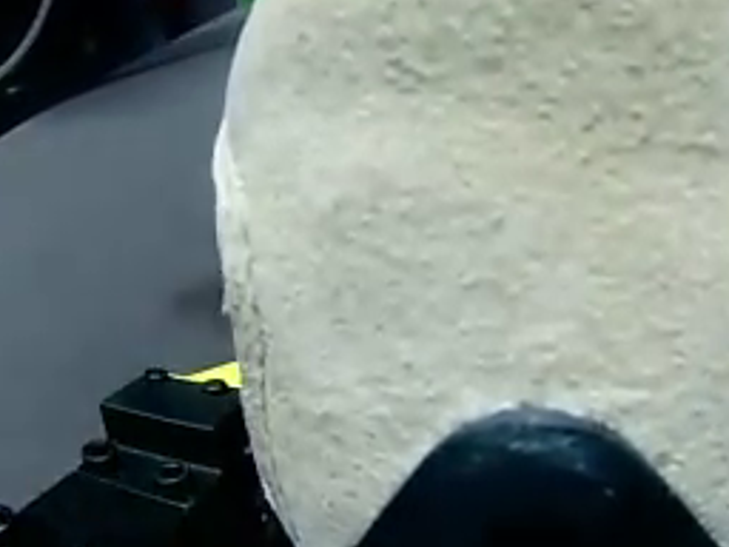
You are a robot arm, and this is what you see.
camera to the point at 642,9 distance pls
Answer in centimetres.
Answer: 4.6cm
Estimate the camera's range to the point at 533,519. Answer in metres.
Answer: 0.052m
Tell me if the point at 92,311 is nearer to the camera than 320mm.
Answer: Yep
